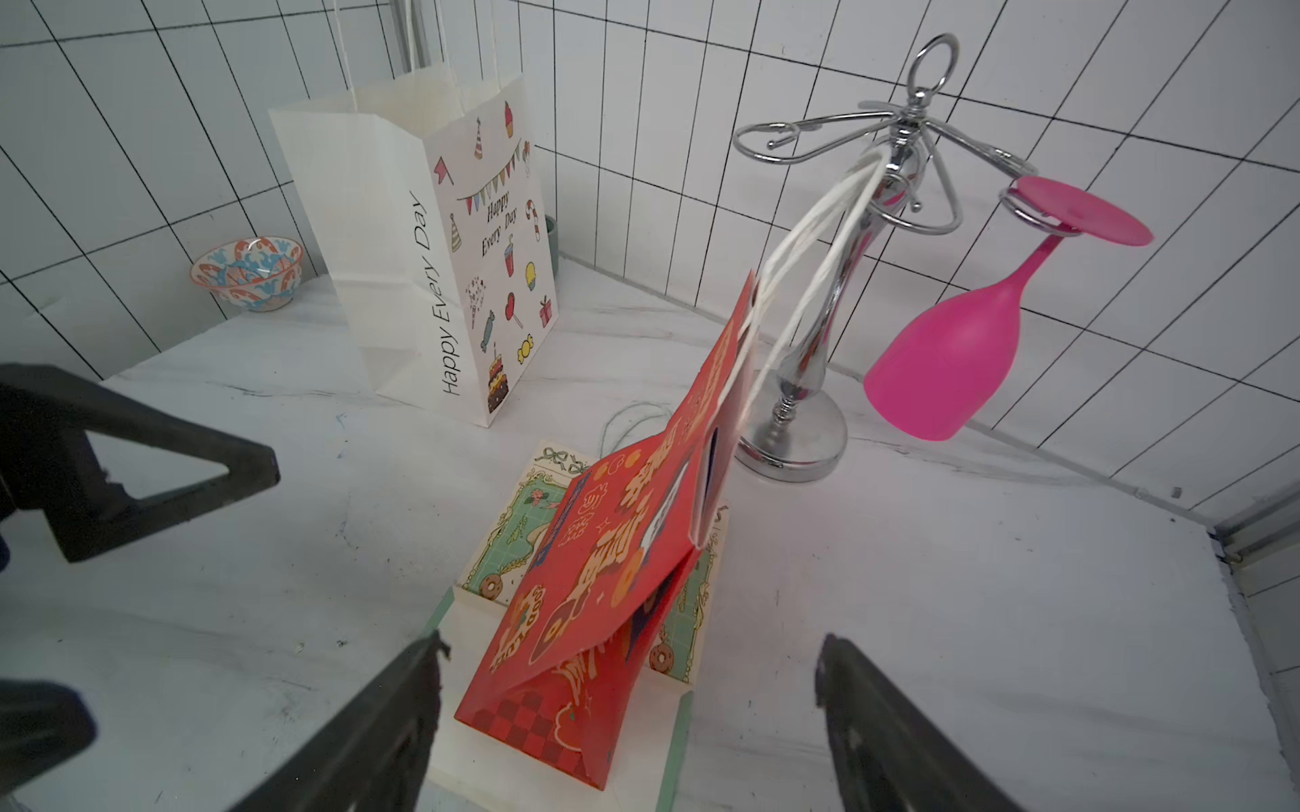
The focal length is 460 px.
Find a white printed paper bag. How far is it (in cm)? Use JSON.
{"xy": [417, 181], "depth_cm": 33.2}
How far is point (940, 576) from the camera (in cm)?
41.5
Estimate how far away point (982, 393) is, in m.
0.34
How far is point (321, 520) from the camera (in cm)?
40.9
